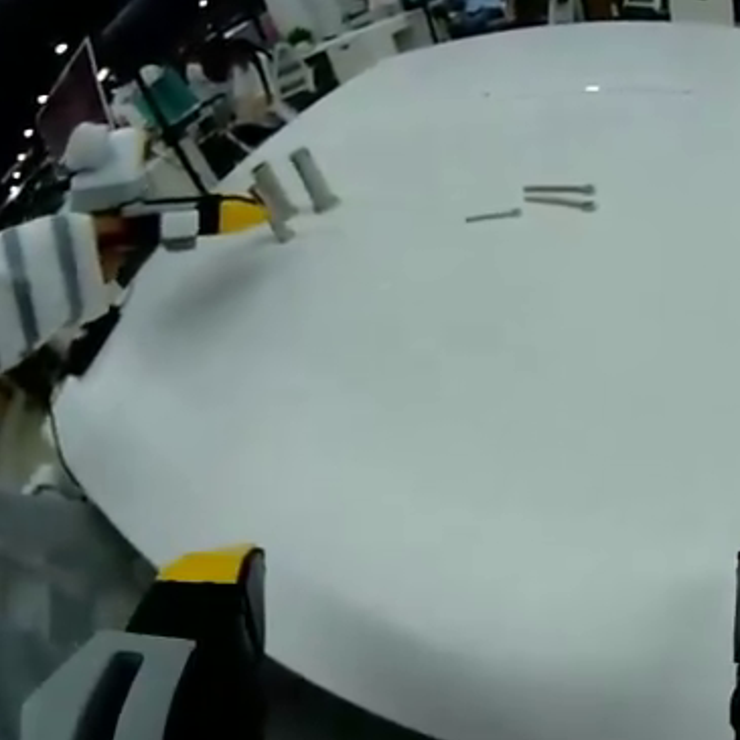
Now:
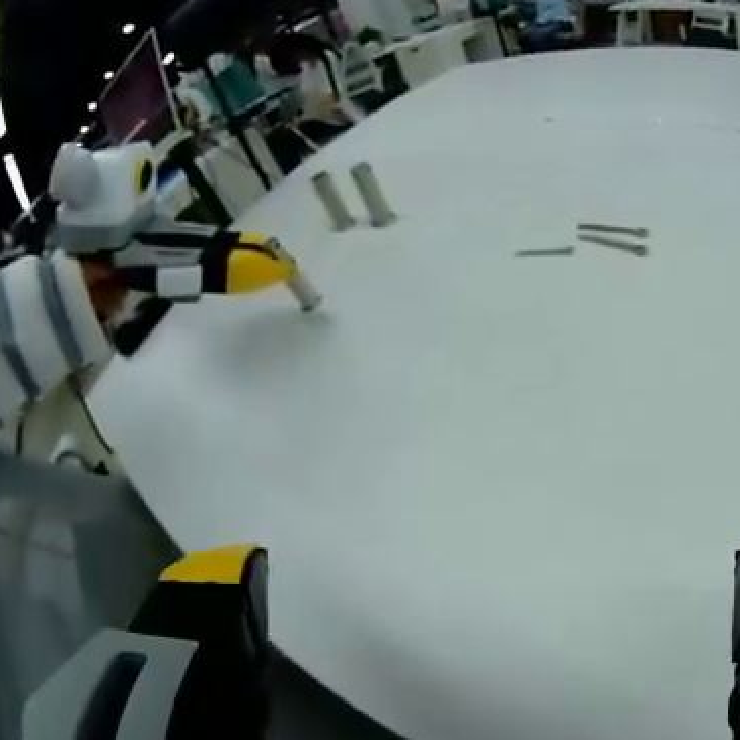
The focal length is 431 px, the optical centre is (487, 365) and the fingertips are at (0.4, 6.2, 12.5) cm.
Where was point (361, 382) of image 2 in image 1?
[323, 360]
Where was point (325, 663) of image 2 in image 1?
[318, 666]
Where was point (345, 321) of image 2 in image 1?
[301, 305]
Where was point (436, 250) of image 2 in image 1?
[384, 226]
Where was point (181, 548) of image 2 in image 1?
[153, 563]
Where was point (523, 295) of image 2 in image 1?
[476, 260]
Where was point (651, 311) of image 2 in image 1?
[607, 263]
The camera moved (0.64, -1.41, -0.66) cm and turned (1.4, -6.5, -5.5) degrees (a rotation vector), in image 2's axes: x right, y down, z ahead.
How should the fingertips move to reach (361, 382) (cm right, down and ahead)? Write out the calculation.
In image 1: (323, 360)
Lens distortion: small
Corrected for the turn = (323, 360) rotated by (-1.4, 6.5, 5.5) degrees = (378, 358)
Parallax in y = 358 - 382 = -24 px
Pixels from centre = 358 - 365 = -7 px
Depth = (focal length · move down - pixels from centre · move ahead) / parallax = (431 · (-1.41) - (-7) · (-0.66)) / (-24) = (-607.71 - 4.62) / (-24) = -612.33 / (-24) = 25.5 cm
Right of the camera ≈ -7.7 cm
Down from the camera ≈ 1.0 cm
Offset = (right, down, depth) - fingertips = (-7.7, 1.0, 25.5) - (0.4, 6.2, 12.5) = (-8.1, -5.2, 13.0) cm
Between the fingers? no
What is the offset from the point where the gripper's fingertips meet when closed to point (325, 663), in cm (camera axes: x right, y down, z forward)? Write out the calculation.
In image 1: (318, 666)
Lens distortion: too large to triangulate
Depth by eye ≈ 15.0 cm
Right of the camera ≈ -7.3 cm
Down from the camera ≈ 13.5 cm
Offset = (right, down, depth) - fingertips = (-7.3, 13.5, 15.0) - (0.4, 6.2, 12.5) = (-7.7, 7.3, 2.5) cm
Between the fingers? no
